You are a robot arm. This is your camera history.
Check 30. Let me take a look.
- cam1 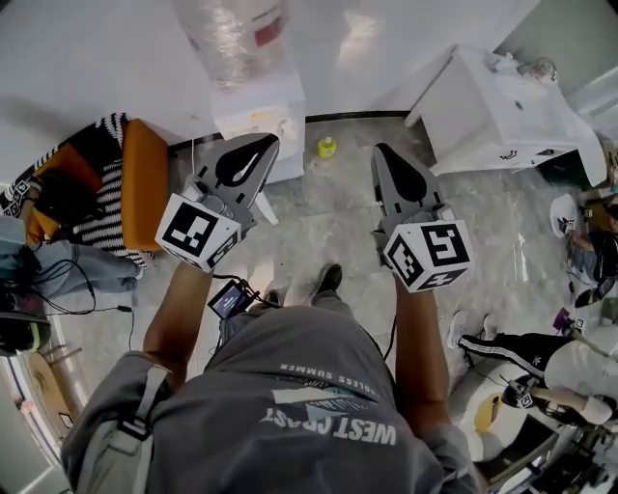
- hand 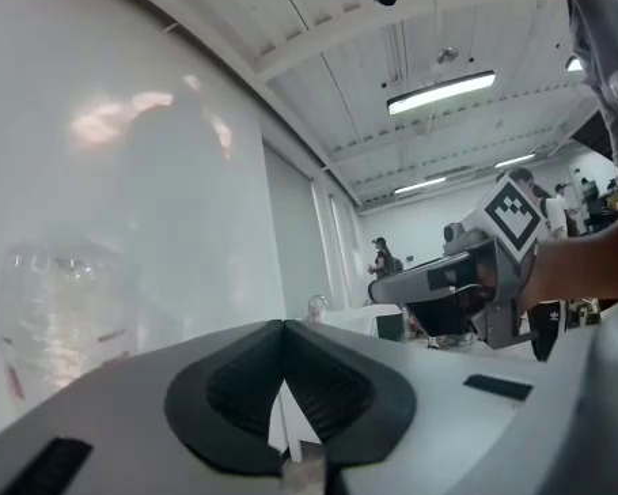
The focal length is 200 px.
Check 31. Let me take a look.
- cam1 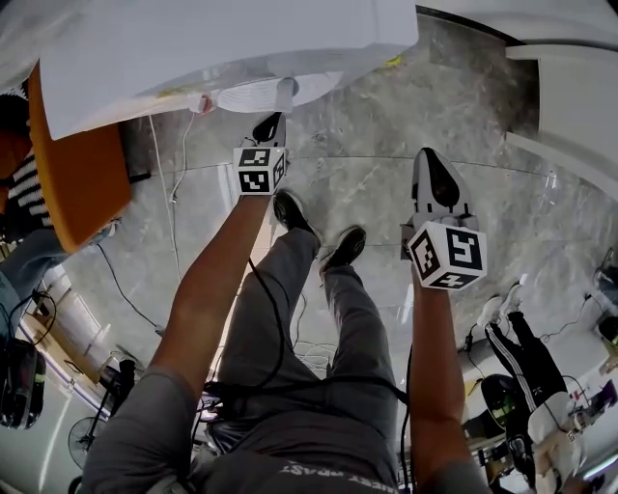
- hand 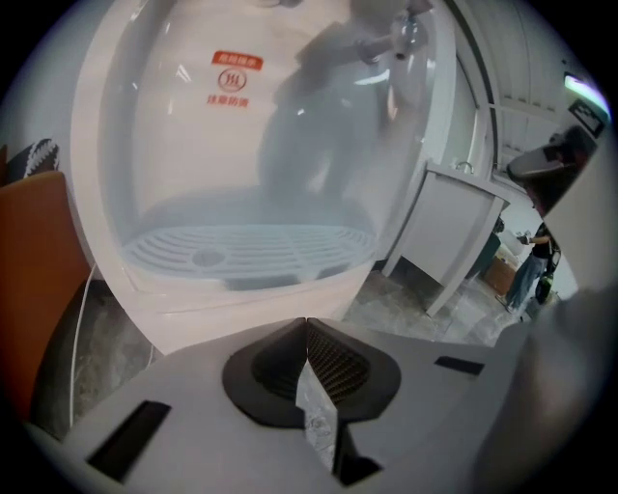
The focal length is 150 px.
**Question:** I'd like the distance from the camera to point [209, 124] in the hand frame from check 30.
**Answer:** Point [209, 124] in the hand frame from check 30 appears at a camera distance of 90 centimeters.

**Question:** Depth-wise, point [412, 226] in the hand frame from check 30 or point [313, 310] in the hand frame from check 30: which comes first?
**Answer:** Point [412, 226] in the hand frame from check 30 and point [313, 310] in the hand frame from check 30 differ in depth, and the closer of them is point [313, 310] in the hand frame from check 30.

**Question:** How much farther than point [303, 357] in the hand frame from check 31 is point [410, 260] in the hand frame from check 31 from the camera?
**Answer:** The range offset of point [410, 260] in the hand frame from check 31 beyond point [303, 357] in the hand frame from check 31 is 71 centimeters.

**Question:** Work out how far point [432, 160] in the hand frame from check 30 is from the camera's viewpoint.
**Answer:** The distance from the camera to point [432, 160] in the hand frame from check 30 is 295 centimeters.

